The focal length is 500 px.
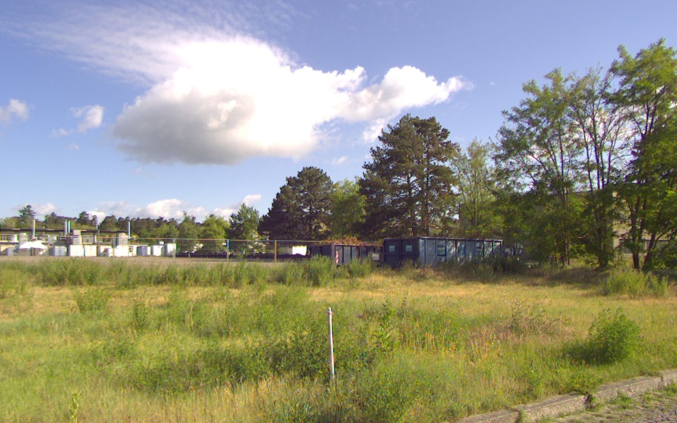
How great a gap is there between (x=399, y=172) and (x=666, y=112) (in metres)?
53.3

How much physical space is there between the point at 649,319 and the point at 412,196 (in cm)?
5172

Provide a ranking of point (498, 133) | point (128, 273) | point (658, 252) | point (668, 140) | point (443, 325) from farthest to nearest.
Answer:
point (498, 133) → point (658, 252) → point (668, 140) → point (128, 273) → point (443, 325)

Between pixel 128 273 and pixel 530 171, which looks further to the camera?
pixel 530 171

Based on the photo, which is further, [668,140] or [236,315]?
[668,140]

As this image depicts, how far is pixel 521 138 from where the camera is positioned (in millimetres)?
25986

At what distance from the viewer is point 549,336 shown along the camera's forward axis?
6864mm

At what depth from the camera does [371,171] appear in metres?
62.5

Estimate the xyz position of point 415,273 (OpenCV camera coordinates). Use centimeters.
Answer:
(307, 245, 2068)

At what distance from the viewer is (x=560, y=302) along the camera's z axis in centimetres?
1228

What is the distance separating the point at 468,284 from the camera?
18.1m

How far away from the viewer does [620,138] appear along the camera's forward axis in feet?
84.1

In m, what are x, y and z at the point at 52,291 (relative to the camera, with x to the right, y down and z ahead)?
(-7.98, 2.13, 13.16)

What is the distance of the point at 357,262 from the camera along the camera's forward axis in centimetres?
2026

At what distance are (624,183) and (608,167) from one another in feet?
4.98

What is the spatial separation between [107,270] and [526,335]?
1465 cm

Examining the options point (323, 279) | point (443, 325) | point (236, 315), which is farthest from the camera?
point (323, 279)

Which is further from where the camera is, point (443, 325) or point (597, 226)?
point (597, 226)

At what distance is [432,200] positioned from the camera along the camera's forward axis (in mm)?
61374

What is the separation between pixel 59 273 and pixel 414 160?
2017 inches

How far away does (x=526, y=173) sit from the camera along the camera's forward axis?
29.8 meters

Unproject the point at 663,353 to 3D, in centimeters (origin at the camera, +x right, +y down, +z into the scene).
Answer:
(421, 180, 690)

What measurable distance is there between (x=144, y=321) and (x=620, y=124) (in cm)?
2579
